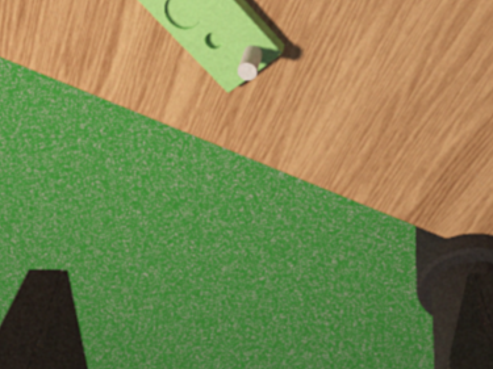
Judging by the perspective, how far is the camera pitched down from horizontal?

51 deg

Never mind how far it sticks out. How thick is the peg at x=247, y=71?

0.012 m

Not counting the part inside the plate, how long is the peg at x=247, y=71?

0.025 m

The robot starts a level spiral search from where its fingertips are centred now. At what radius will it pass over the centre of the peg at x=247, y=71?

0.155 m

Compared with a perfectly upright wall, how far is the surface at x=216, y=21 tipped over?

90 deg

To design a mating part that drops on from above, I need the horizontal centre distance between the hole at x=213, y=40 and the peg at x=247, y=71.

0.027 m

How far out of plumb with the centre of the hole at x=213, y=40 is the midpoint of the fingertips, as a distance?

0.160 m

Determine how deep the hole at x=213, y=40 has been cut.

0.005 m

